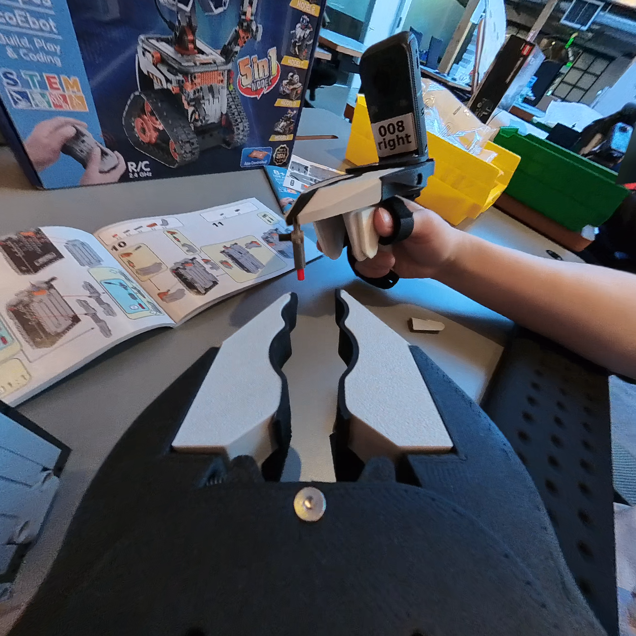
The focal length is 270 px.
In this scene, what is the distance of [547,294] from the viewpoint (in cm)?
26.2

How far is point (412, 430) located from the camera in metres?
0.07

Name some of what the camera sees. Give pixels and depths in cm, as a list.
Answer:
- green bin (557, 182): 57.2 cm
- blue kit box (148, 86): 25.0 cm
- axle (298, 253): 16.6 cm
- grey table (113, 406): 15.8 cm
- open instruction booklet (131, 272): 21.8 cm

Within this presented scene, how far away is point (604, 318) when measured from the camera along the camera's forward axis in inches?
10.02

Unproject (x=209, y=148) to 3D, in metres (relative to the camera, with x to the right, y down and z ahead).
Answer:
(-0.135, -0.211, 0.332)

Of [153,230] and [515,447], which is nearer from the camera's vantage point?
[515,447]

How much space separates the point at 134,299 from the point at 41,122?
18.1cm

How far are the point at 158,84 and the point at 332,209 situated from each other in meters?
0.24

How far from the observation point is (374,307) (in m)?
0.28

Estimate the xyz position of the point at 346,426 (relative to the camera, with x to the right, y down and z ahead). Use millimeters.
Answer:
(8, 29, 71)

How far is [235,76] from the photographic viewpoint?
0.29 metres

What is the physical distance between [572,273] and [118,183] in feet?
1.57

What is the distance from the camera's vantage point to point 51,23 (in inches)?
7.53

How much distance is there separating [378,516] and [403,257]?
249mm

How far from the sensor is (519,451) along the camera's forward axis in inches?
7.58

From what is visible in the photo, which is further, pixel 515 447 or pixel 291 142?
pixel 291 142

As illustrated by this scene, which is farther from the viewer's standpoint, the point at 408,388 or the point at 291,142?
the point at 291,142

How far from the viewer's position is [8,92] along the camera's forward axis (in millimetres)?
200
